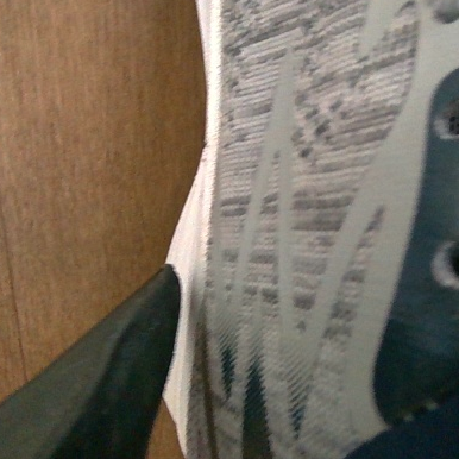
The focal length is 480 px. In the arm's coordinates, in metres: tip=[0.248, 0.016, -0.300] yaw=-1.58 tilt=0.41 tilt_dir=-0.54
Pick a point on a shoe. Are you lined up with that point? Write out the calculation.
Shoe: pixel (437, 63)
Spot straight below the gripper: (329, 281)
Error right in the picture ≈ -0.004 m
Error up in the picture ≈ 0.043 m
Picture right, in the arm's axes = (cos(yaw), sin(yaw)) = (cos(-1.58), sin(-1.58)) = (-0.009, -1.000)
Picture up, in the arm's axes = (-sin(yaw), cos(yaw)) = (1.000, -0.009)
Move = error right · picture right + error up · picture up = -0.004 · (-0.009, -1.000) + 0.043 · (1.000, -0.009) = (0.043, 0.004) m
New position = tip + move = (0.248, 0.016) + (0.043, 0.004) = (0.291, 0.020) m
Distance to move = √(0.043² + 0.004²) = 0.043 m
Lined up (within 0.02 m)? 0.043 ≥ 0.02, so no
